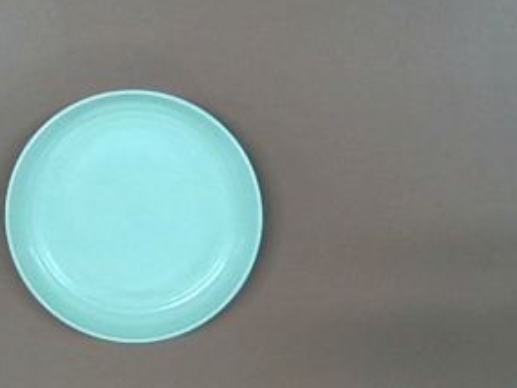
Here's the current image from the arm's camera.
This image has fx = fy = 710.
What's the actual width across the green plate?
19.9 cm

